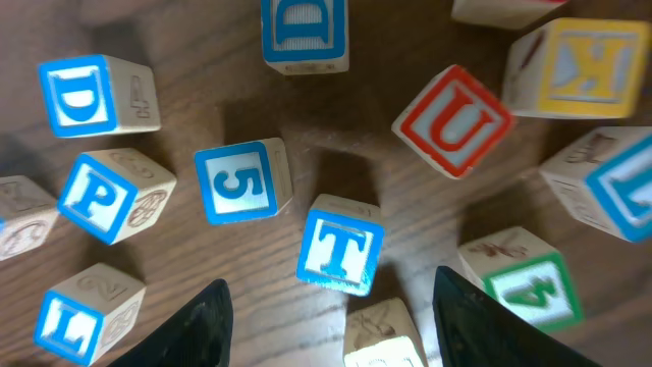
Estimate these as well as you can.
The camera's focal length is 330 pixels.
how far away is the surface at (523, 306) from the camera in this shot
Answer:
12.4 cm
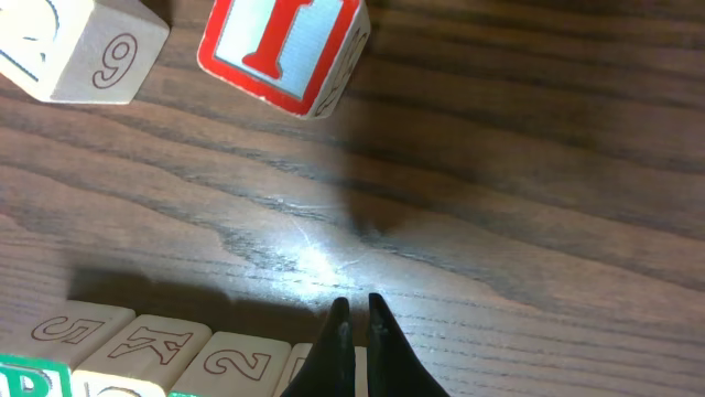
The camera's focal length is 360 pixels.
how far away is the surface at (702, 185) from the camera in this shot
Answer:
10.3 cm
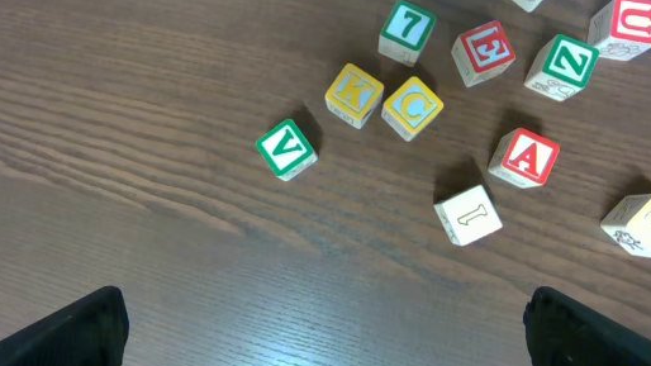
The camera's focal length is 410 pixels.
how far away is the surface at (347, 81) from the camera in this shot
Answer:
27.6 cm
